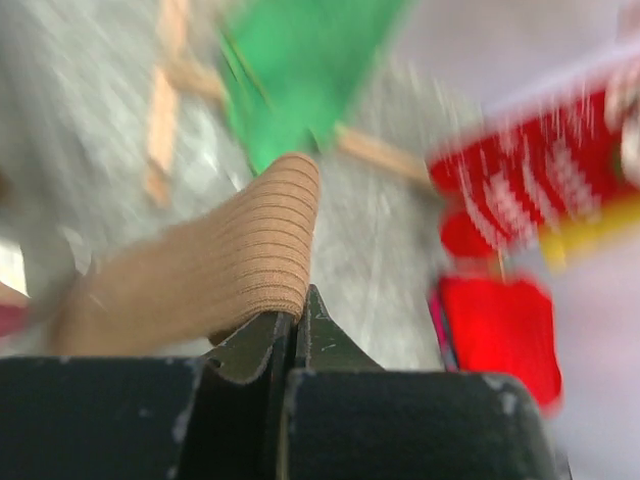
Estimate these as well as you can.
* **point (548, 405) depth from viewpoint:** 0.64 metres.
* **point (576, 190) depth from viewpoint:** 0.42 metres.
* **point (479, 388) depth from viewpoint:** 0.03 metres.
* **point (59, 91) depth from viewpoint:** 0.34 metres.
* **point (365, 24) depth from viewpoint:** 0.38 metres.
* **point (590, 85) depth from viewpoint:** 0.40 metres.
